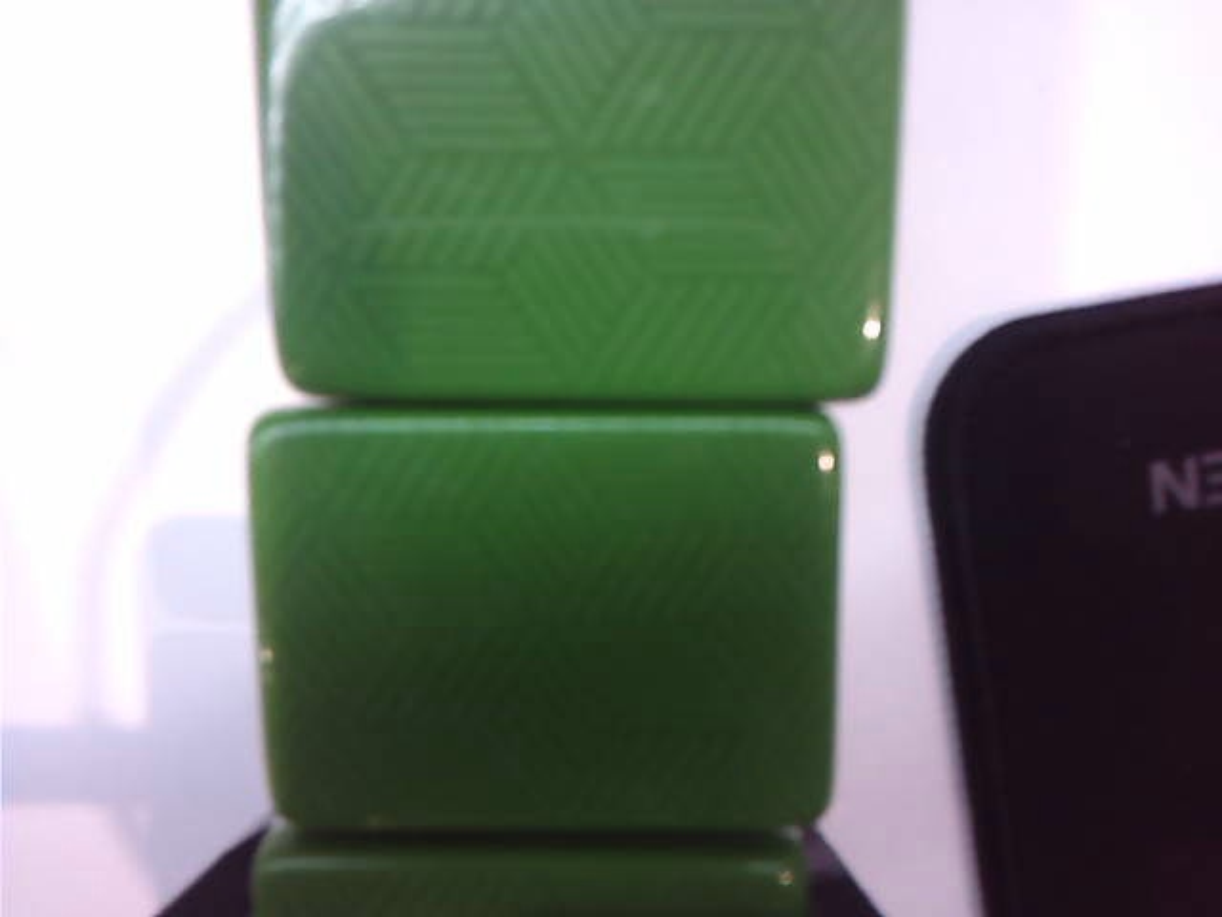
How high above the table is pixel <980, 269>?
0 millimetres
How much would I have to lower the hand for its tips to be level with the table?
18 millimetres
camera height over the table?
106 millimetres
